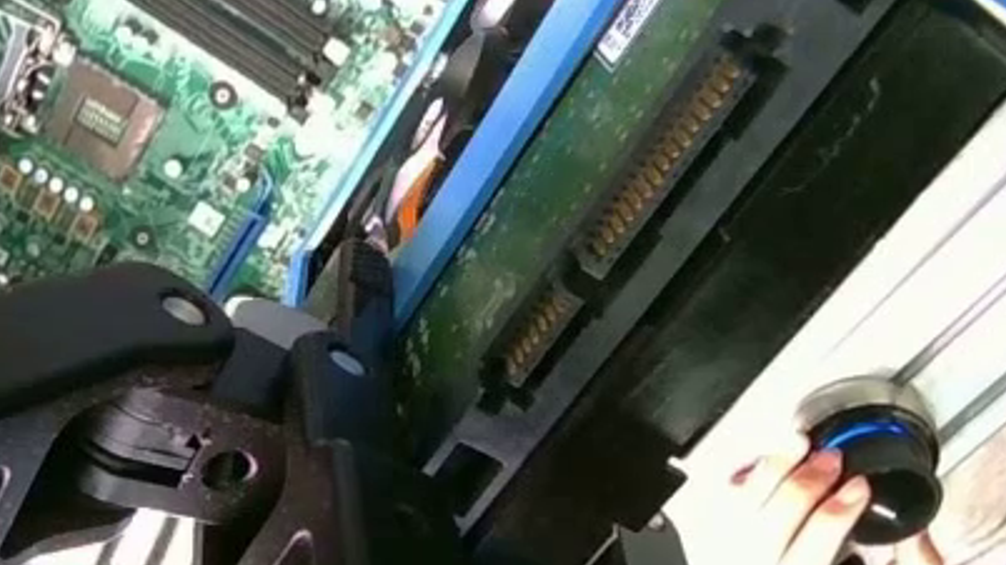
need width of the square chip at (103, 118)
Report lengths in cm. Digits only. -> 3.9
